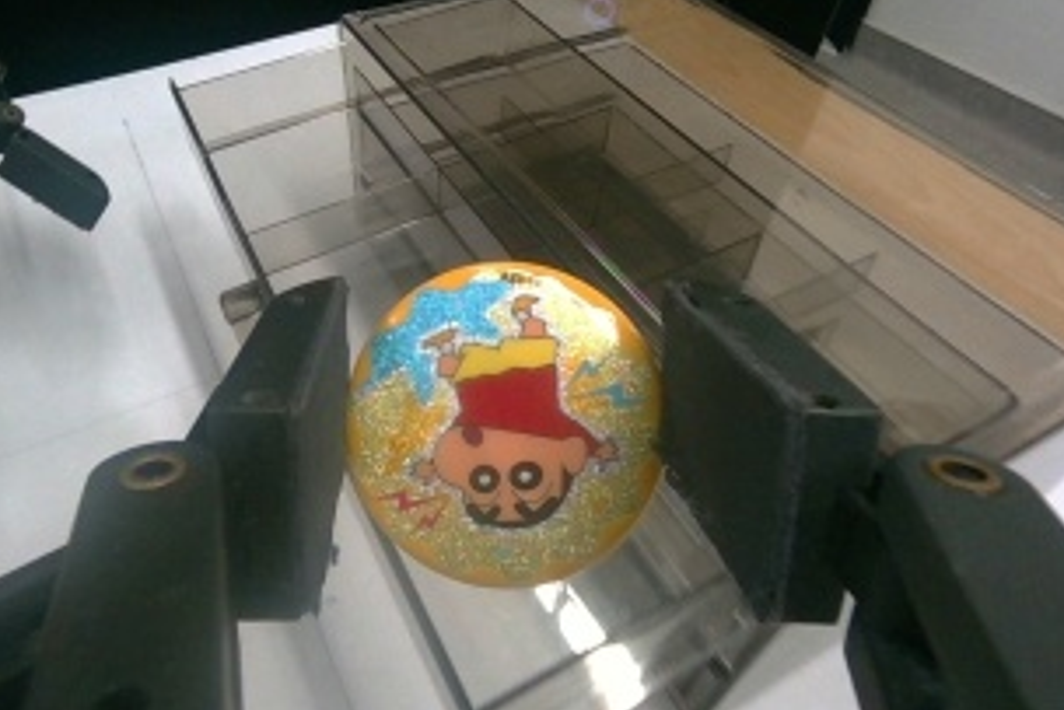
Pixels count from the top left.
Please work out how wide the round badge is. Use cm.

About 3.6 cm, judging by the image.

